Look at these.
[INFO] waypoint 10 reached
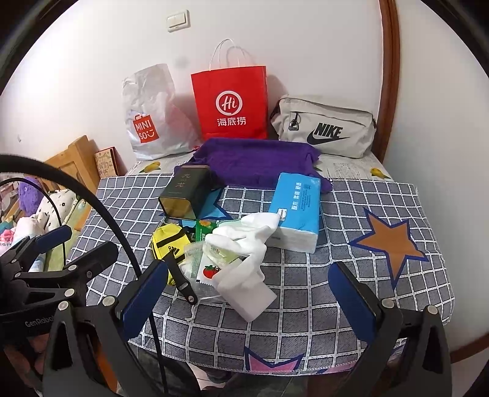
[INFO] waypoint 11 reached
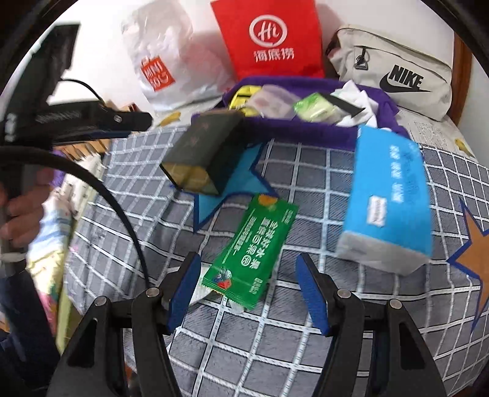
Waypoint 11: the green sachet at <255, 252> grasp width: 2.0 in
